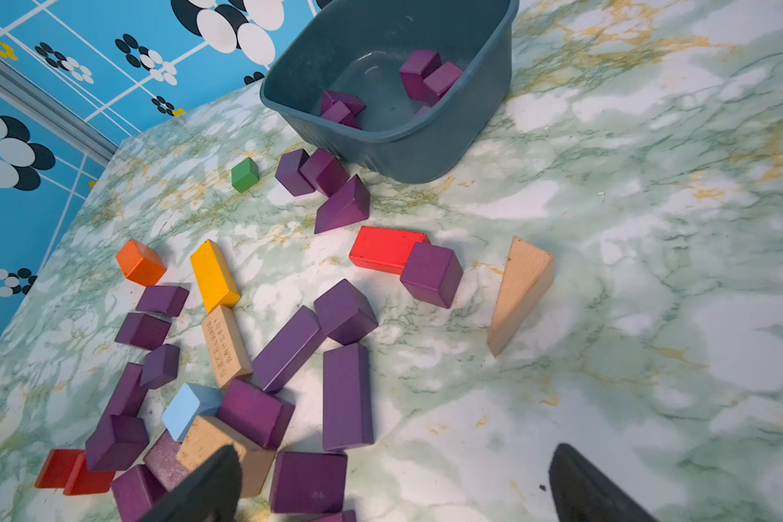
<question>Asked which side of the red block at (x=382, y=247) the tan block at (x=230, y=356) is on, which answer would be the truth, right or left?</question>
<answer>Left.</answer>
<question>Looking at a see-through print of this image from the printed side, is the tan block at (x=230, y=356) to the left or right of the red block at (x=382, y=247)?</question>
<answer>Left.</answer>
